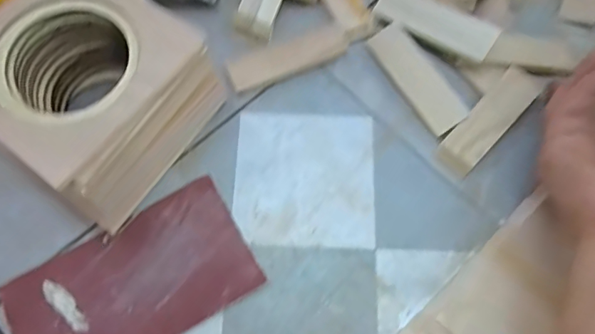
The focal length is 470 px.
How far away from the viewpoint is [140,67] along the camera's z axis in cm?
29.4

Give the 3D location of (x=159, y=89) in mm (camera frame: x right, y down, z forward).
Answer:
(-86, -48, 293)

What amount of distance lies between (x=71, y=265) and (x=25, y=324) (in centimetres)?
4.5

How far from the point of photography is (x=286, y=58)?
0.389 metres

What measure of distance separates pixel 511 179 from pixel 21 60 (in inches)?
13.91

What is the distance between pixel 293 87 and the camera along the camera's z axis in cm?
38.5

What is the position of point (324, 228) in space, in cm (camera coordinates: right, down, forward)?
(2.0, 4.4, 34.1)

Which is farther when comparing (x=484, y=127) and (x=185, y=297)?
(x=484, y=127)

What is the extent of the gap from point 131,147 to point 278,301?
14.2cm

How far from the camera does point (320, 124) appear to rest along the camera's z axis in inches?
14.71

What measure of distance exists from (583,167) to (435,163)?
0.334ft

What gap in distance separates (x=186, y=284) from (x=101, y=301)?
0.191 ft

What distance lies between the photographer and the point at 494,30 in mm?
374

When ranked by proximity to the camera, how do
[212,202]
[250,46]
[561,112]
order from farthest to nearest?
[250,46] > [212,202] > [561,112]

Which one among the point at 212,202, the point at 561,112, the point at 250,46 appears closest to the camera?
the point at 561,112

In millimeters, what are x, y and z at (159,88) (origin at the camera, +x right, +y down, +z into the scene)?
(-86, -49, 293)

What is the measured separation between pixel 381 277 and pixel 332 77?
6.52 inches

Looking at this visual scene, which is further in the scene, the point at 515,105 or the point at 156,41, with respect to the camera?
the point at 515,105

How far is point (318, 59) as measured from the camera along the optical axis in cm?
38.8

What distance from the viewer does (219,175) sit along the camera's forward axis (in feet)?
1.161

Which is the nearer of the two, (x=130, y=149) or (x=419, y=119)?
(x=130, y=149)

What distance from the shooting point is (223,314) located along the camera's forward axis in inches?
12.49

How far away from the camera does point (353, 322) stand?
1.044ft
